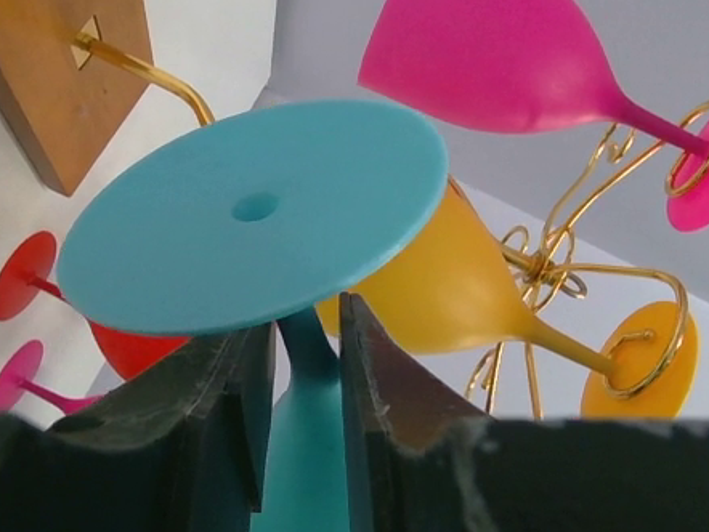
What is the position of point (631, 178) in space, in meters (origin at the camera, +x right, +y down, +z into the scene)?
(0.377, -0.120, 0.862)

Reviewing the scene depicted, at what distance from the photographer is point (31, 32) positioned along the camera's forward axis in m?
0.304

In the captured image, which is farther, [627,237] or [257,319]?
[627,237]

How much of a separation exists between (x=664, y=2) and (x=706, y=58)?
0.083m

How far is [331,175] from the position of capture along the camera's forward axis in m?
0.121

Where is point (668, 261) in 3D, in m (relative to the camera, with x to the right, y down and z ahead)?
(0.490, -0.007, 0.998)

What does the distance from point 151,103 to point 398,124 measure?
0.473 meters

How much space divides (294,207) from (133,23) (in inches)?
13.92

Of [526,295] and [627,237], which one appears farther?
[627,237]

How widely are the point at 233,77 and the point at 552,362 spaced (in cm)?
63.8

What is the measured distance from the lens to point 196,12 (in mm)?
552

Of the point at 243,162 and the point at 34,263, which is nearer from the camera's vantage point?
the point at 243,162

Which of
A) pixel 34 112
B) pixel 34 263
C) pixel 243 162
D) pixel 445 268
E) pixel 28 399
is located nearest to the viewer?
pixel 243 162

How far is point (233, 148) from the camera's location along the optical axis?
0.437 ft

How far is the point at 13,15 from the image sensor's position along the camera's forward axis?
28.5 centimetres

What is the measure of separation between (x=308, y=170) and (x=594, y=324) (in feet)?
3.223

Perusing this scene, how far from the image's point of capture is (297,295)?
95 mm

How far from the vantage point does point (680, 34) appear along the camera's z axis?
0.632 meters

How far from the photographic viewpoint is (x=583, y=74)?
0.267 meters

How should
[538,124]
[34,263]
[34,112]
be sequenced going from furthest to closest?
[34,263]
[34,112]
[538,124]

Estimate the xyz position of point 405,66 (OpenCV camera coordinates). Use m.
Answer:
(0.021, -0.085, 0.265)

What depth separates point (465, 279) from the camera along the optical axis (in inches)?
9.71

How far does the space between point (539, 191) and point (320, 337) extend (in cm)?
92.6
